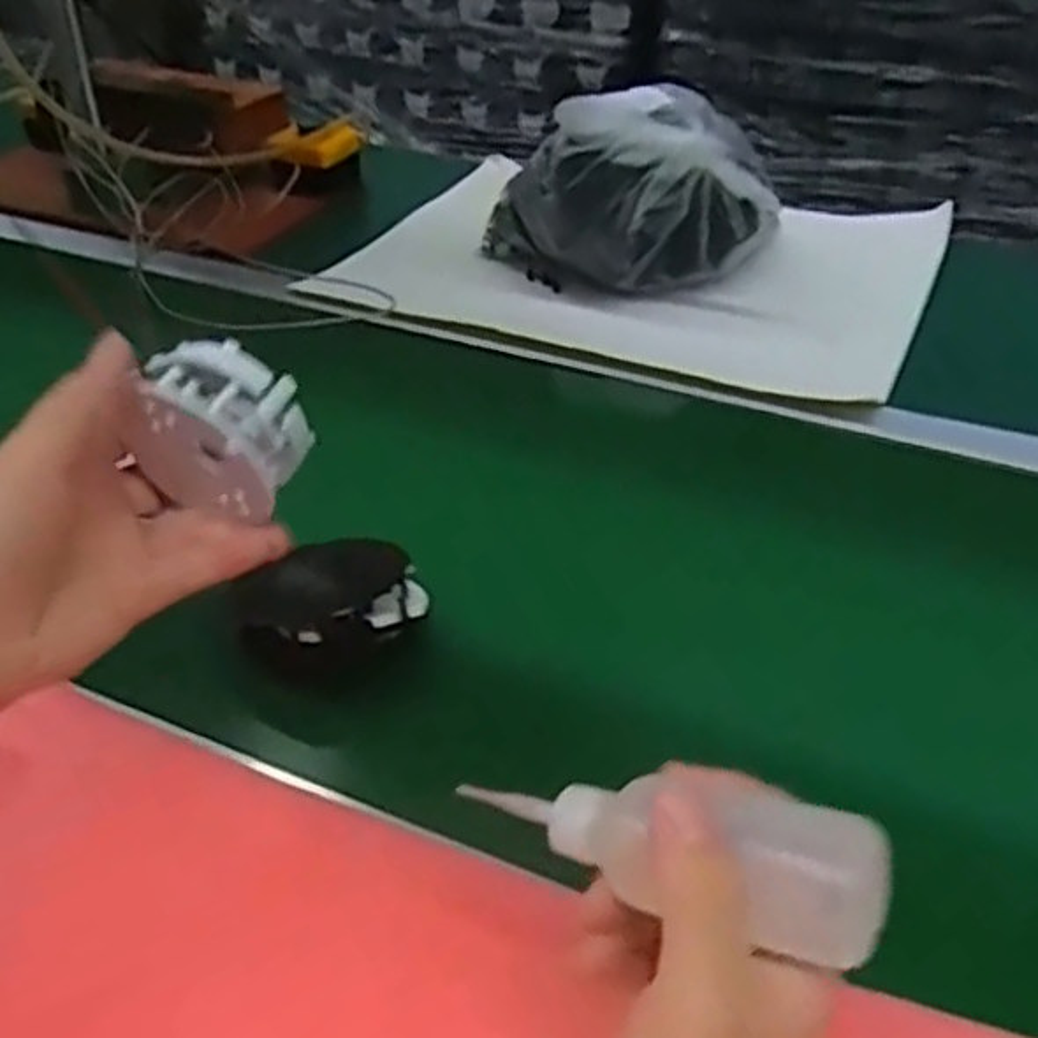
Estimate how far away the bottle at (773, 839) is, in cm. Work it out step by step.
Endpoints: (455, 788), (887, 907)
Real span ≈ 11.9 cm
Apparent span = √((887 - 455)² + (907 - 788)²) = 448 px
Focal length ≈ 1070 px
Distance = focal length × real span / apparent span = 1070 × 11.9 / 448 = 28.4 cm
